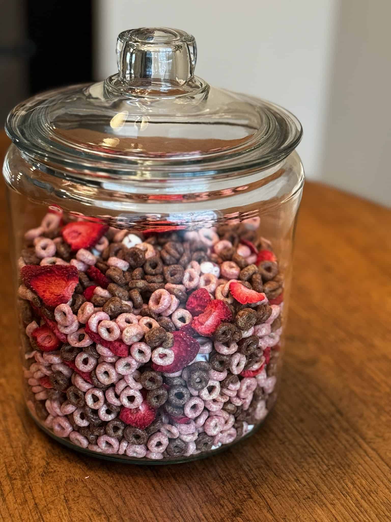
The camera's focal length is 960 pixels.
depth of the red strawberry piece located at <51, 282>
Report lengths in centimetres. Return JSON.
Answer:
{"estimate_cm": 50.2}
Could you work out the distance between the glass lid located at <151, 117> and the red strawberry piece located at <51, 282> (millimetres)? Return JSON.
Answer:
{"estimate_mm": 100}
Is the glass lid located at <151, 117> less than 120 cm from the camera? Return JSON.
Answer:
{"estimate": true}
